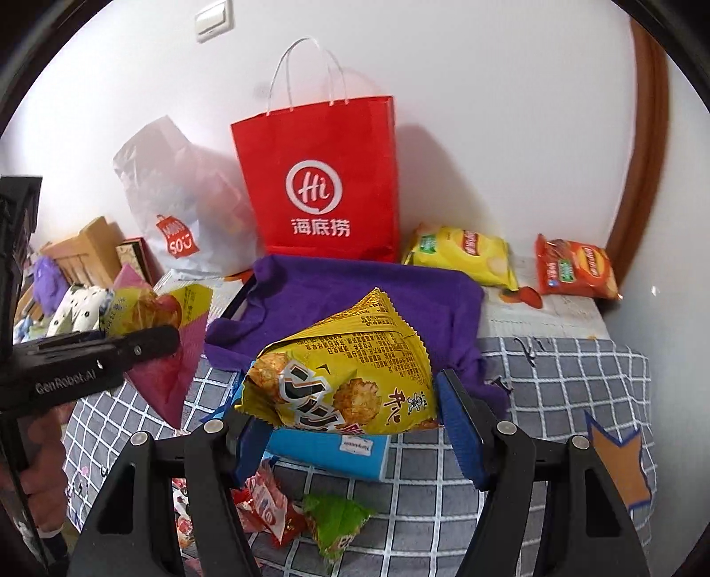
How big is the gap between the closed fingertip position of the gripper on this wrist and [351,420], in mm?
47

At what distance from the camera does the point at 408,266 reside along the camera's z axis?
40.0 centimetres

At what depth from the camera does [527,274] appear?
430mm

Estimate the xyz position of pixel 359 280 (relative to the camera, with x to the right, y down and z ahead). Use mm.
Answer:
(-2, -33, 422)

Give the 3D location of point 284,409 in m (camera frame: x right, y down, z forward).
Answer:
(-0.024, 0.033, 0.078)

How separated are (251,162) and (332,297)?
9.35 inches

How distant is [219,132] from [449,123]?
0.423m

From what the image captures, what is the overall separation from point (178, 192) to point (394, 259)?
0.363m

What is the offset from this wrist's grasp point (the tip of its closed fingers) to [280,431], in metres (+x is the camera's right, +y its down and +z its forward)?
(-0.070, 0.075, 0.081)

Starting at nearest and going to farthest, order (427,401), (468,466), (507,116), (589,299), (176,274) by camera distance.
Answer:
(468,466) < (427,401) < (507,116) < (589,299) < (176,274)

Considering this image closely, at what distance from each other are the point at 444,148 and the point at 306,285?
321mm

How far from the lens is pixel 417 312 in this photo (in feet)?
1.219

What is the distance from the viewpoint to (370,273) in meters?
0.416

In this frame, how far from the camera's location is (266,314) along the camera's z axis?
389mm

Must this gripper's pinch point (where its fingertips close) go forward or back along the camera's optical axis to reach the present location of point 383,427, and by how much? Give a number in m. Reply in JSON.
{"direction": "back", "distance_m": 0.043}

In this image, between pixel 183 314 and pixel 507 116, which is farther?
pixel 507 116

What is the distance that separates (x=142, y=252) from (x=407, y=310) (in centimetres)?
84.2

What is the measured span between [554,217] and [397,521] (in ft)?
1.752

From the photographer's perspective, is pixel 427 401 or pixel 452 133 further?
pixel 452 133

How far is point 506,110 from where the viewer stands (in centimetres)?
30.7

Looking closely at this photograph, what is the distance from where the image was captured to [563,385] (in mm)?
264

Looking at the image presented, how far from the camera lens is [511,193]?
0.401m

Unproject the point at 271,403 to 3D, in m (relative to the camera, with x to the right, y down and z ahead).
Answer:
(-0.028, 0.031, 0.078)

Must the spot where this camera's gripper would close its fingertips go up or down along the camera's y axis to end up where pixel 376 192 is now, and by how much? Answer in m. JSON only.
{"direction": "up", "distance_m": 0.179}

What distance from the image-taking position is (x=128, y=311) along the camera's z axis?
11.9cm

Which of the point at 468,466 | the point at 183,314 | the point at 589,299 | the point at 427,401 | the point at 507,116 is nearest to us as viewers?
the point at 468,466

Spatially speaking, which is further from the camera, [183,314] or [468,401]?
[183,314]
